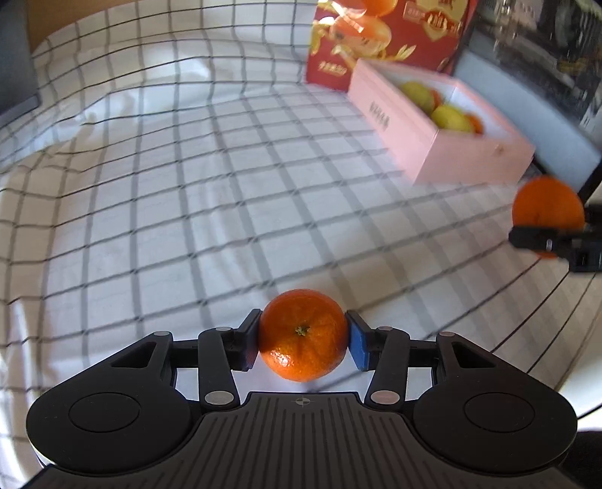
Is the pink box at (444, 150) in excess of 100 mm from the lens? Write 1 for yes and 0 for no. 1
Distance of the spot at (363, 304) from the lens? A rough figure will do. Somewhere near 191 mm.
Between the checked cloth at (187, 187) and the pink box at (444, 150), what's the distance? A rough figure will do. Estimated: 246 mm.
Could you work out the distance between the spot at (481, 323) and the small mandarin at (303, 334)? A rough figure will do. 161 mm
From this vantage point, how far off is the small mandarin at (303, 334)? A rough figure will do. About 122 mm.
